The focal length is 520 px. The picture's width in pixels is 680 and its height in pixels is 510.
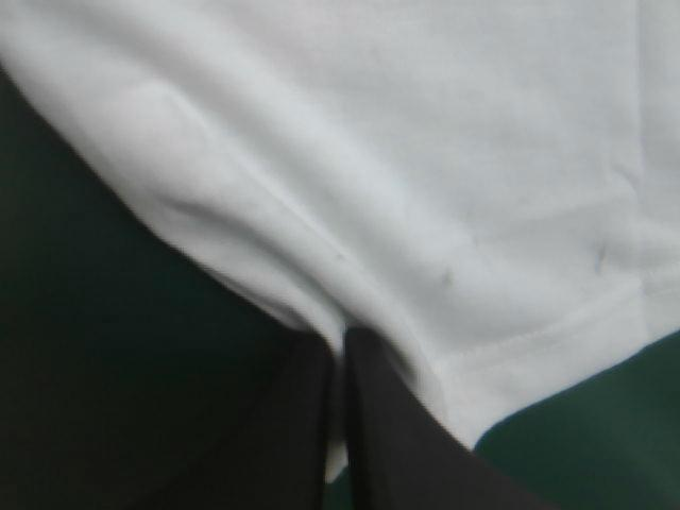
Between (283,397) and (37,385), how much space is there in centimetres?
5.2

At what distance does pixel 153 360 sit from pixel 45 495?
39 millimetres

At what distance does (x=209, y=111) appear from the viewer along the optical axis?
0.319 feet

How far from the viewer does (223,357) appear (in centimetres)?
11.2

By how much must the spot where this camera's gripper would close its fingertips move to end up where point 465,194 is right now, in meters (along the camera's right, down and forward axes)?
(0.030, -0.040, 0.006)

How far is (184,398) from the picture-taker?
0.372ft

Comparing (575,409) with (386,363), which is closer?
(386,363)

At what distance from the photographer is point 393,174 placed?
0.383ft

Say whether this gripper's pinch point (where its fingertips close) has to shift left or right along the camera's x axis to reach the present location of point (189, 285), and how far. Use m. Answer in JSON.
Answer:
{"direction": "left", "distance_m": 0.030}

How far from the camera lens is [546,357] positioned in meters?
0.143

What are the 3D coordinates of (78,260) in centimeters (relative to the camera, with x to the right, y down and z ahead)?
(-4.7, 0.6, 9.6)

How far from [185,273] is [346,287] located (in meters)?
0.033

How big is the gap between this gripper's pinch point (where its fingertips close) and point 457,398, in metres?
0.036

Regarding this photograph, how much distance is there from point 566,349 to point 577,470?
4.9cm

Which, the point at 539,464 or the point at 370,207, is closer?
the point at 370,207

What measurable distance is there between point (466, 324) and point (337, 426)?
4.1 cm

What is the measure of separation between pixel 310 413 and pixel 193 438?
49mm

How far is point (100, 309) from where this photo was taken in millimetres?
100

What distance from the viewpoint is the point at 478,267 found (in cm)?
12.8

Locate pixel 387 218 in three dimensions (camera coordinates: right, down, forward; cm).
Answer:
(1.1, -0.2, 11.5)

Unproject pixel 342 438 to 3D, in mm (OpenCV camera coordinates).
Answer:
(2, 46, 116)

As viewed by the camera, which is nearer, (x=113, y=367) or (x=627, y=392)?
(x=113, y=367)

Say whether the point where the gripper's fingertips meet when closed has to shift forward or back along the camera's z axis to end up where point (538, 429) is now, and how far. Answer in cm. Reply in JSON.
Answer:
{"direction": "forward", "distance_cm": 3.3}

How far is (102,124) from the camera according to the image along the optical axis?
8.9cm

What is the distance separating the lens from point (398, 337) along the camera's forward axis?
4.72 inches
